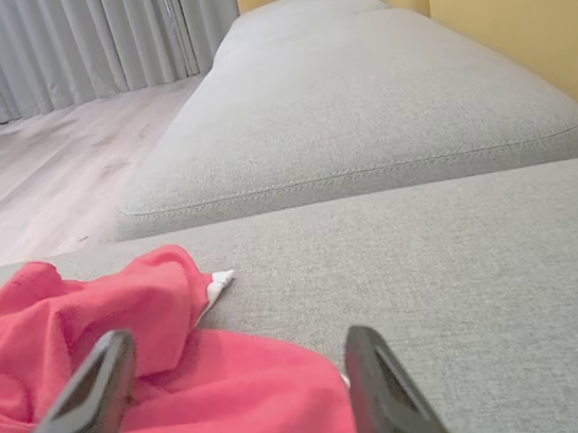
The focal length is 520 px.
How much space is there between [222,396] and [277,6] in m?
2.248

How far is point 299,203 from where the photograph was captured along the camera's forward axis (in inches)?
22.96

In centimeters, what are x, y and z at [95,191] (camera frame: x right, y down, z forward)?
(-68.8, -9.1, 183.7)

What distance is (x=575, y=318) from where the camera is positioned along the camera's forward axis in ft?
0.746

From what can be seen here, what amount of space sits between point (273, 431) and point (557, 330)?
0.134 metres

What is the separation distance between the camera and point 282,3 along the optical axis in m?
2.387

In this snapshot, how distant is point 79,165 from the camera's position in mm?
2218

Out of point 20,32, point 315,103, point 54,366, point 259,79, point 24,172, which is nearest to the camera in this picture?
point 54,366

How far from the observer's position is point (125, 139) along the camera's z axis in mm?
2457

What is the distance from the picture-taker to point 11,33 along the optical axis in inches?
139.25

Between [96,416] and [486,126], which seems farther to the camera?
[486,126]

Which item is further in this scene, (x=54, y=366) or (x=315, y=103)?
(x=315, y=103)

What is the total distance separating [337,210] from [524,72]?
452mm

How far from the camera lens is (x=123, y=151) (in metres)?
2.247

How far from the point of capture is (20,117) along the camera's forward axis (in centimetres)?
374.5

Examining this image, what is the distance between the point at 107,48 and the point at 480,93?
343.2 centimetres

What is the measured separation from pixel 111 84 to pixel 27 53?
23.30 inches

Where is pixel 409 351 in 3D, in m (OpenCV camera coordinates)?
(0.051, 0.058, 0.222)

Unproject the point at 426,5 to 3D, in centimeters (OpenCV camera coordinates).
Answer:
(36.7, -56.4, 157.5)

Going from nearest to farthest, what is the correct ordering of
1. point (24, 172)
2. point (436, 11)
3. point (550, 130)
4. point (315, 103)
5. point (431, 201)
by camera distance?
point (431, 201) → point (550, 130) → point (315, 103) → point (436, 11) → point (24, 172)

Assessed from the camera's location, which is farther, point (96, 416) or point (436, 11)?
point (436, 11)

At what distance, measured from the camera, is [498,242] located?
29.5 centimetres

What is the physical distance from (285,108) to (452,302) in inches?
19.82
